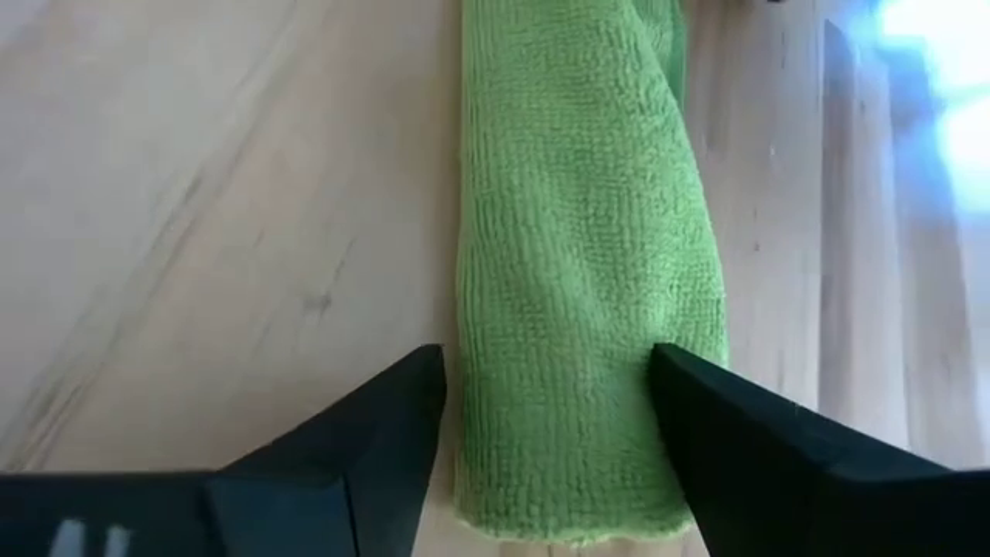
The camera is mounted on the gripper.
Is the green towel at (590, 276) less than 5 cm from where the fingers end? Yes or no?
yes
